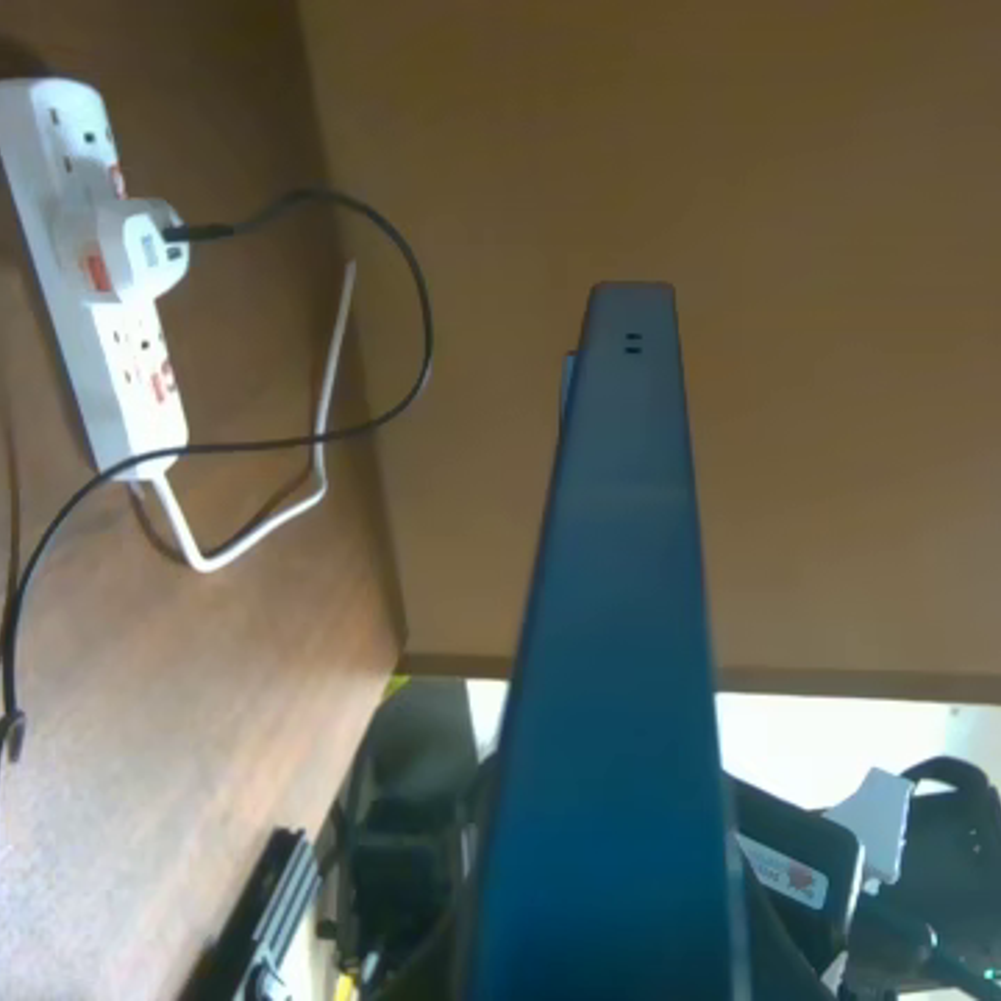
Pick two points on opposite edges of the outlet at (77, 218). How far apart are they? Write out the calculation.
Actual size ≈ 19.1 cm
Opposite edges: (37, 80), (146, 450)
Size in pixels = √((146 - 37)² + (450 - 80)²) = 386 px
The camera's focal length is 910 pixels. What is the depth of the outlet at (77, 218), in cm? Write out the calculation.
Depth = focal length × actual size / size in pixels = 910 × 19.1 / 386 = 45.0 cm
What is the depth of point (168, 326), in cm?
57.0
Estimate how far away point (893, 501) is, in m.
0.92
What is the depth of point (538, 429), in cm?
91.6
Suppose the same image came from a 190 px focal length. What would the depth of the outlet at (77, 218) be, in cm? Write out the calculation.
Depth = focal length × actual size / size in pixels = 190 × 19.1 / 386 = 9.4 cm
